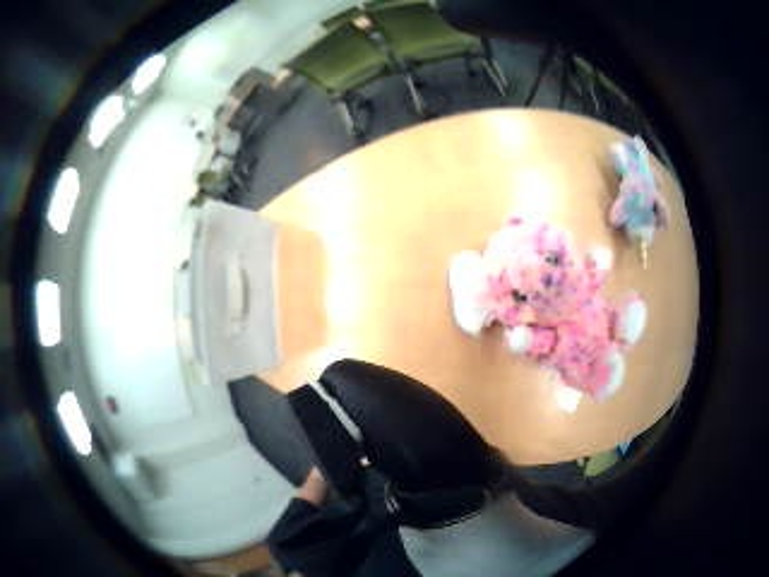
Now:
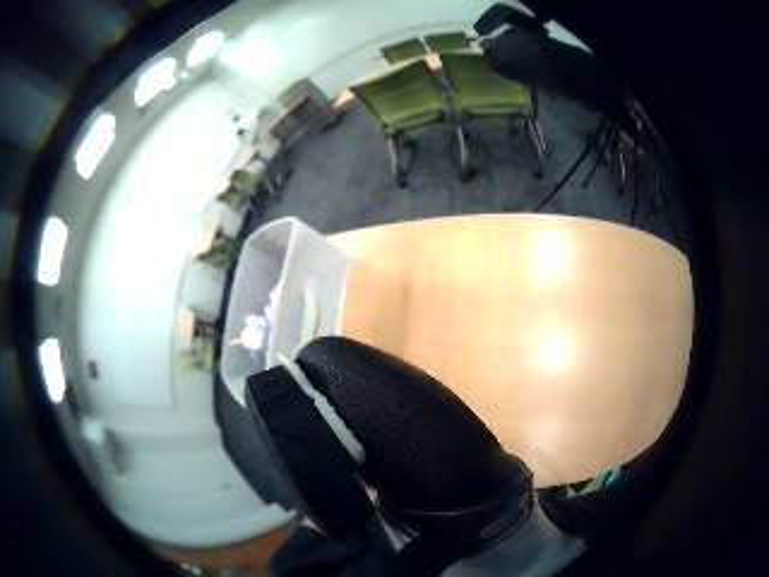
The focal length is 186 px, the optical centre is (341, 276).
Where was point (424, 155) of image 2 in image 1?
[381, 112]
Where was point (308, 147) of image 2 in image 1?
[268, 133]
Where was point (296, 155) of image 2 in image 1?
[258, 142]
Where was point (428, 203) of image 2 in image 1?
hidden
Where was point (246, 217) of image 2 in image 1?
hidden
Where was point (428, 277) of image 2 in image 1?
[342, 222]
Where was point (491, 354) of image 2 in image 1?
[421, 295]
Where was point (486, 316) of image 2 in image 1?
[407, 249]
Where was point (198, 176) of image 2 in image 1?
[167, 188]
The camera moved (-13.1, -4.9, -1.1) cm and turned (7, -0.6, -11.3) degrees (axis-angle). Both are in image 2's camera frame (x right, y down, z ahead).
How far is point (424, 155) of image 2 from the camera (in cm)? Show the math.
Same point in image 1: (381, 112)
Lens distortion: too large to triangulate
Estimated depth ≈ 123.2 cm
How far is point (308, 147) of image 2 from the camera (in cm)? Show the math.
Same point in image 1: (268, 133)
Lens distortion: too large to triangulate
Estimated depth ≈ 241.4 cm
